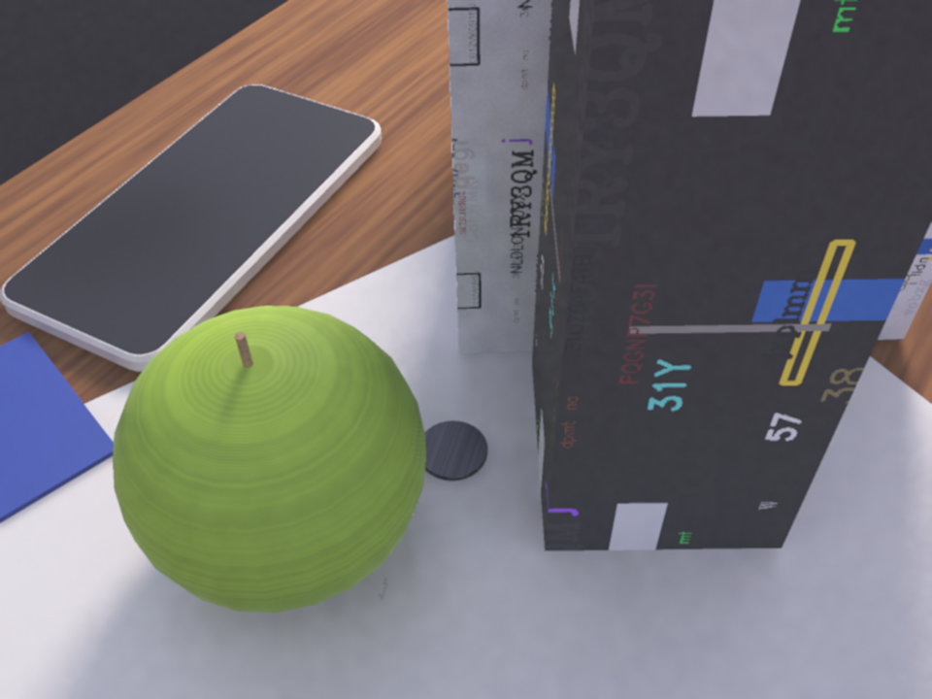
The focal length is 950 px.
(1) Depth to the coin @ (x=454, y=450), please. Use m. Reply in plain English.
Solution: Roughly 0.300 metres from the viewpoint.
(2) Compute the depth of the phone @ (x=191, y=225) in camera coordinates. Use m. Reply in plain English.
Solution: That's 0.365 metres.
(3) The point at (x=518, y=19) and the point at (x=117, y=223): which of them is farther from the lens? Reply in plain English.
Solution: That would be the point at (x=117, y=223).
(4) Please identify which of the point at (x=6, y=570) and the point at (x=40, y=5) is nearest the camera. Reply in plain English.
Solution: It looks like the point at (x=6, y=570) is nearer.
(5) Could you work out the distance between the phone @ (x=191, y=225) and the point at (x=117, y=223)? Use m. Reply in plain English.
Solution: Around 0.029 metres.
